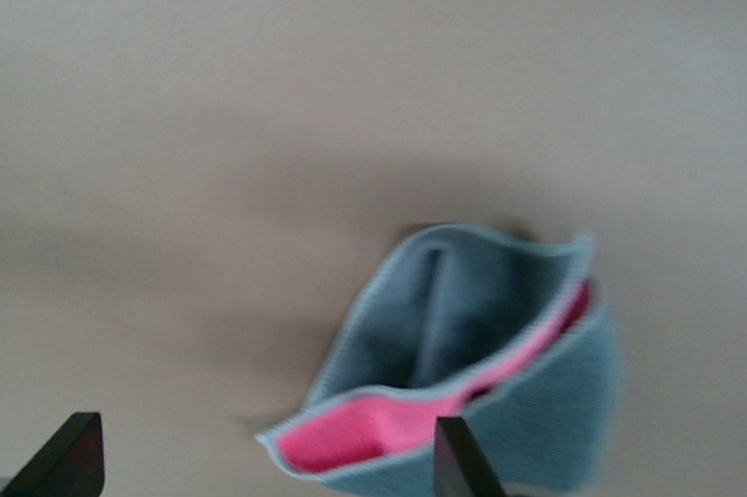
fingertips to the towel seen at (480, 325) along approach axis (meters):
0.115
